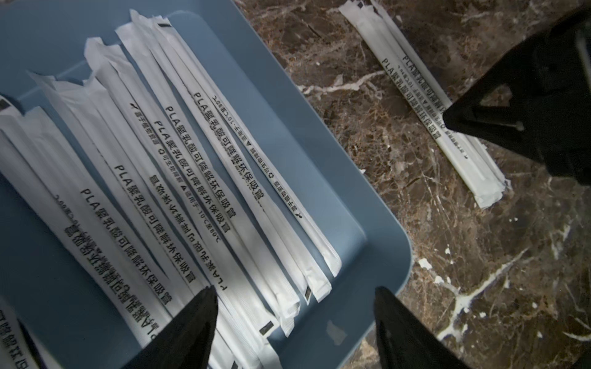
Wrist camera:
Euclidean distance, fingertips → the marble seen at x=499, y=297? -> 243 millimeters.
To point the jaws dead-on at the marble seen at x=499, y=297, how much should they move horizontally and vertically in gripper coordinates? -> 208 millimeters to the right; 103 millimeters down.
